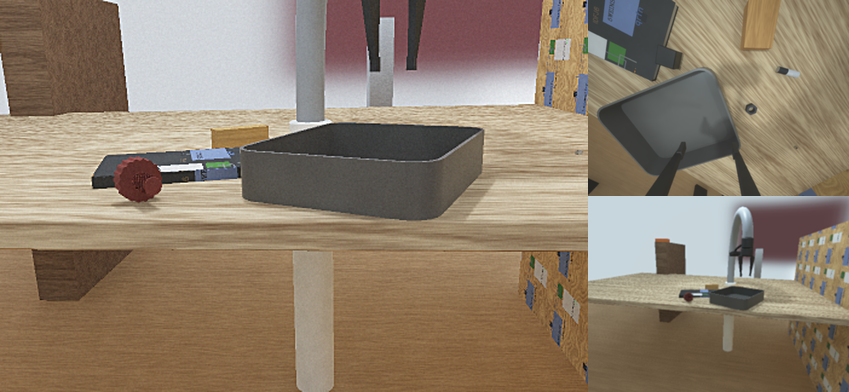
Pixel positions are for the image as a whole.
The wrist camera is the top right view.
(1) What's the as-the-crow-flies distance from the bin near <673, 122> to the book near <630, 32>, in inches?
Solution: ~8.4 in
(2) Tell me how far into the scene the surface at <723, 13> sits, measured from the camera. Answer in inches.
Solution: ~7.7 in
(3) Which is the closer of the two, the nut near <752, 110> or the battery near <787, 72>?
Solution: the battery
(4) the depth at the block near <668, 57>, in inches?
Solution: ~7.5 in
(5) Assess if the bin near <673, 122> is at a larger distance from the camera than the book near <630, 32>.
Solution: yes
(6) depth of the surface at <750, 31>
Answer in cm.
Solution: ~17.9 cm
